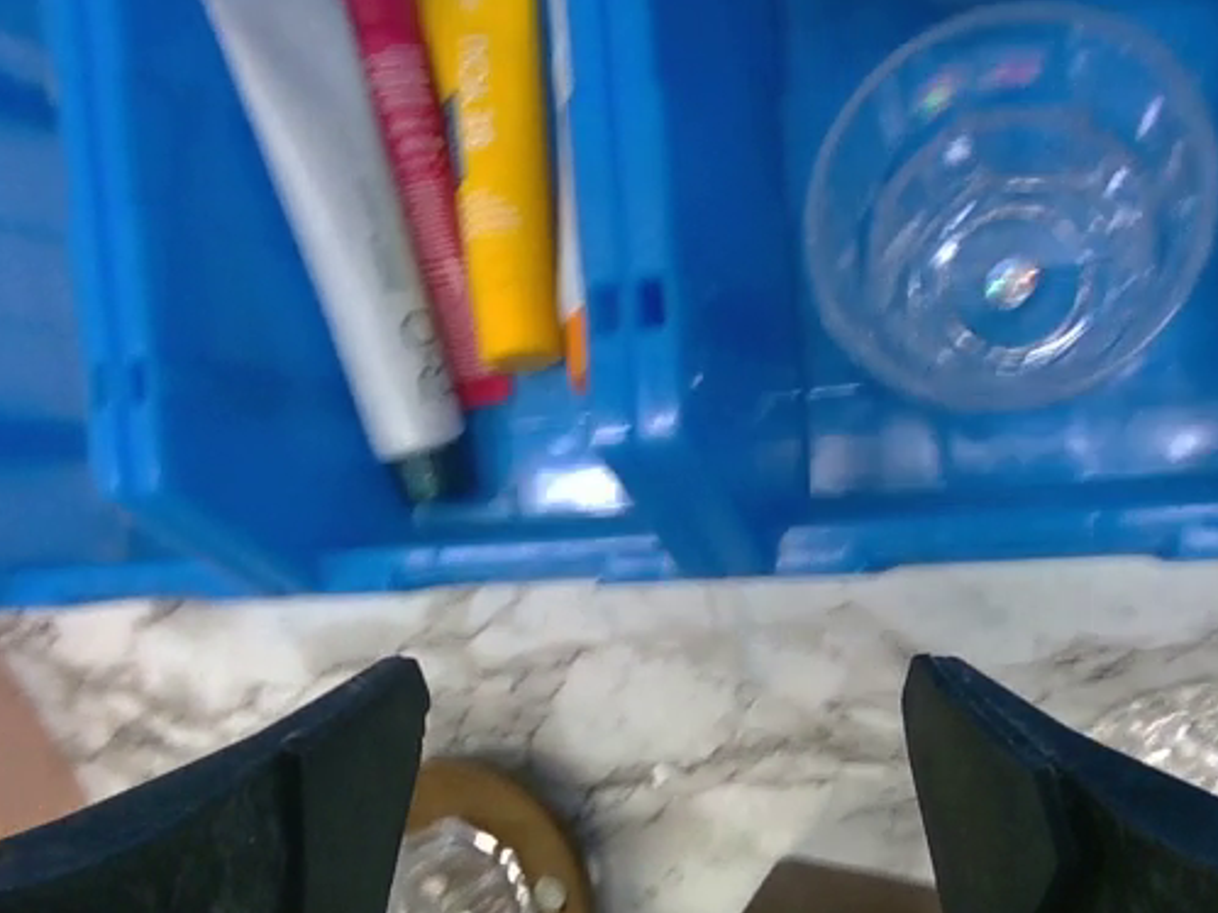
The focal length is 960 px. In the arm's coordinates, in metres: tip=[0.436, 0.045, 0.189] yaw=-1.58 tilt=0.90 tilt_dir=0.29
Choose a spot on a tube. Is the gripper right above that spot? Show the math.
Tube: pixel (281, 28)
Going straight down, the gripper lands at: (859, 597)
Gap right in the picture ≈ -0.167 m
Gap up in the picture ≈ 0.177 m
Picture right, in the arm's axes = (cos(yaw), sin(yaw)) = (cos(-1.58), sin(-1.58)) = (-0.009, -1.000)
Picture up, in the arm's axes = (-sin(yaw), cos(yaw)) = (1.000, -0.009)
Move = gap right × picture right + gap up × picture up = -0.167 × (-0.009, -1.000) + 0.177 × (1.000, -0.009) = (0.179, 0.165) m
Goal = tip + move = (0.436, 0.045) + (0.179, 0.165) = (0.615, 0.210) m
Distance to move = √(0.179² + 0.165²) = 0.243 m
Lined up (within 0.02 m)? 0.243 ≥ 0.02, so no
